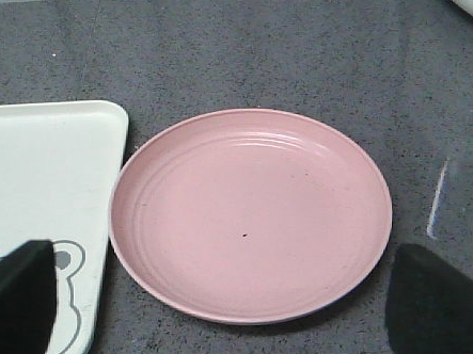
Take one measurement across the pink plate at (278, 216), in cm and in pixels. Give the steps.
Actual size ≈ 19.0 cm
Opposite edges: (110, 216), (391, 216)
Size in pixels = 391 - 110 = 281 px
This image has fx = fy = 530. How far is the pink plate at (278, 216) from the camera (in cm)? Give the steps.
Distance = focal length * actual size / size in pixels = 530 * 19.0 / 281 = 35.8 cm
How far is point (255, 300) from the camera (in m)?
0.33
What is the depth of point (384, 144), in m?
0.45
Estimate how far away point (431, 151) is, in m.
0.44
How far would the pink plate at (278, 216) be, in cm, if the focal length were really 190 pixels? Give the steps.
Distance = focal length * actual size / size in pixels = 190 * 19.0 / 281 = 12.8 cm
